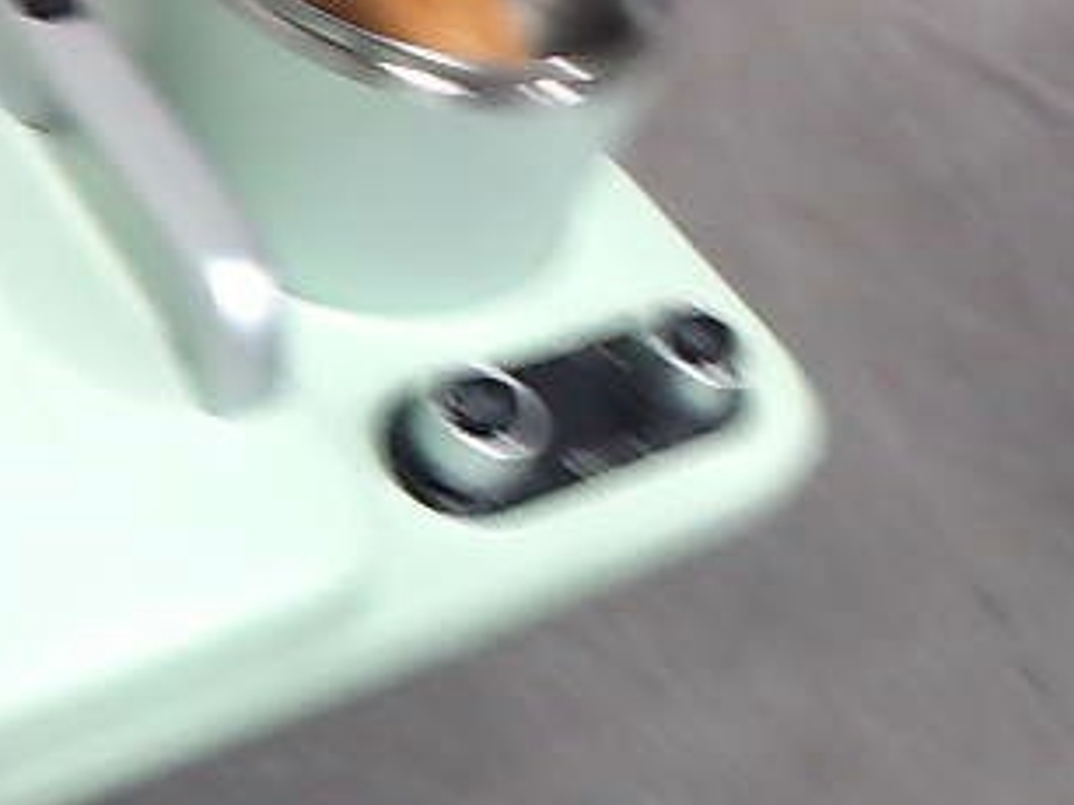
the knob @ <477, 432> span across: 3.8 centimeters
